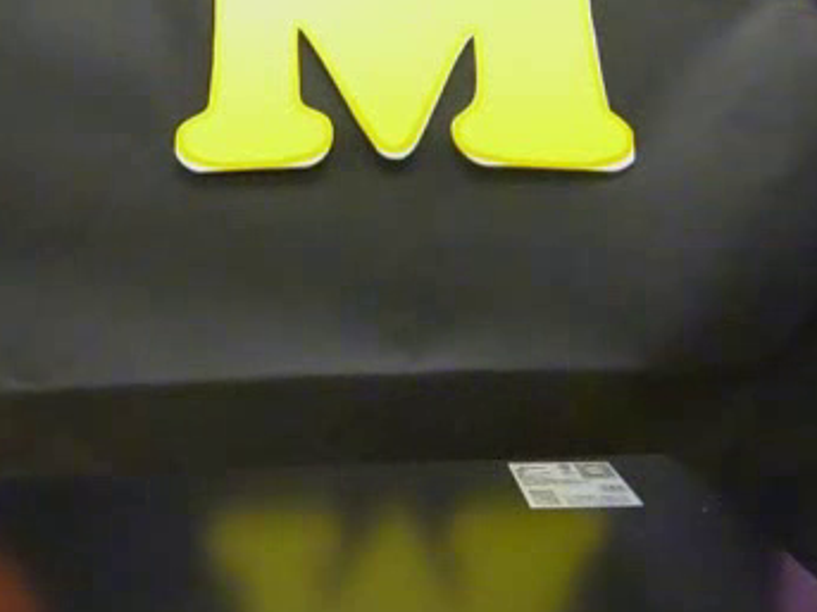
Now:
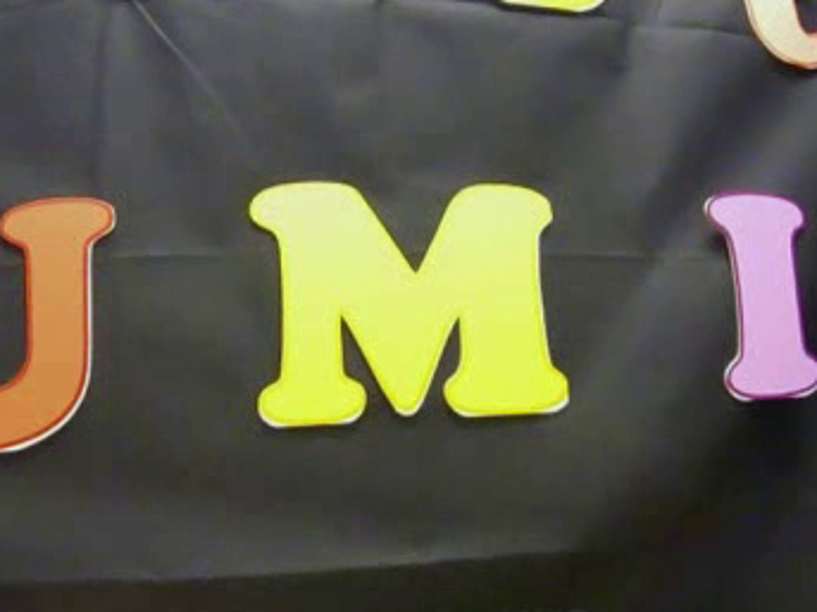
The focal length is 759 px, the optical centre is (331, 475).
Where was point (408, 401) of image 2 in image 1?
[397, 139]
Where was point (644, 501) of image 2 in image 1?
[739, 318]
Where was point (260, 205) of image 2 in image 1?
out of view
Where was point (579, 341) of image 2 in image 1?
[647, 87]
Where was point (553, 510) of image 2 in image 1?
[610, 309]
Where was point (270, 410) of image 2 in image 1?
[192, 149]
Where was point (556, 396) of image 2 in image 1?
[616, 150]
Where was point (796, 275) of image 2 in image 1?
out of view
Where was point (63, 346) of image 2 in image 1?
out of view
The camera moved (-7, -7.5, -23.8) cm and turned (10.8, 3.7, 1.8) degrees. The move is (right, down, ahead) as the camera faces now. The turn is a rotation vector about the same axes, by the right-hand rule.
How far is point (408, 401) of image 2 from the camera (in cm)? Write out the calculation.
Match in image 1: (397, 139)
Lens distortion: too large to triangulate
Depth by eye ≈ 73.4 cm
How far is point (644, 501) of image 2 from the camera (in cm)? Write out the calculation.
Match in image 1: (739, 318)
Lens distortion: too large to triangulate
Depth by eye ≈ 76.7 cm
